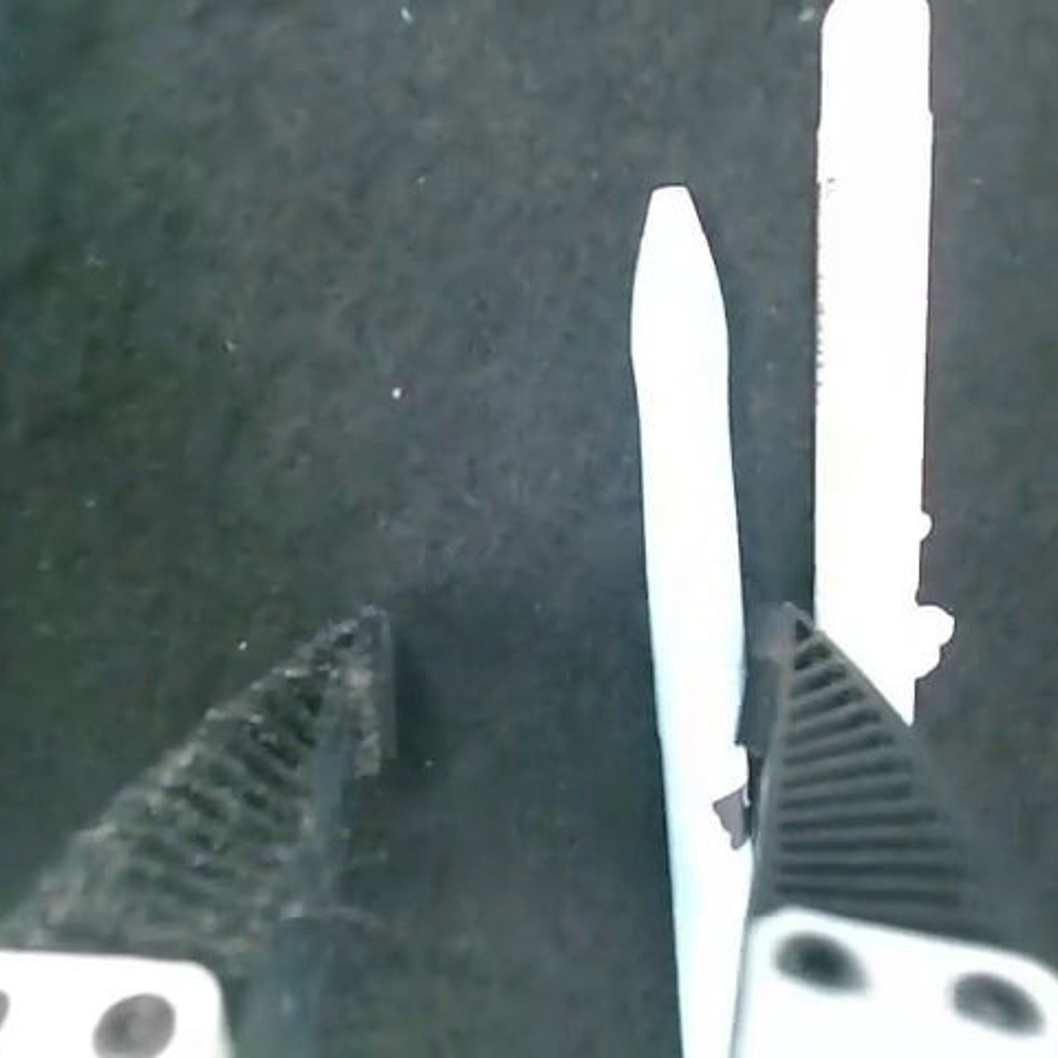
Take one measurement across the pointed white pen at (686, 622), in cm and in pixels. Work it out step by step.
Physical size ≈ 1.2 cm
Opposite edges: (652, 625), (744, 619)
Size in the image = √((744 - 652)² + (625 - 619)²) = 92 px
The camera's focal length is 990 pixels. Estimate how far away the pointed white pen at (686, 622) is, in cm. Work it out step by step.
Distance from the camera = focal length · physical size / size in the image = 990 · 1.2 / 92 = 12.9 cm
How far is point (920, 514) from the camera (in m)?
0.135
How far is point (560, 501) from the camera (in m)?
0.131
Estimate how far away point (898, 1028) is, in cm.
7.0
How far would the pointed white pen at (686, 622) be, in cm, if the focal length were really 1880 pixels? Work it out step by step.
Distance from the camera = focal length · physical size / size in the image = 1880 · 1.2 / 92 = 24.5 cm
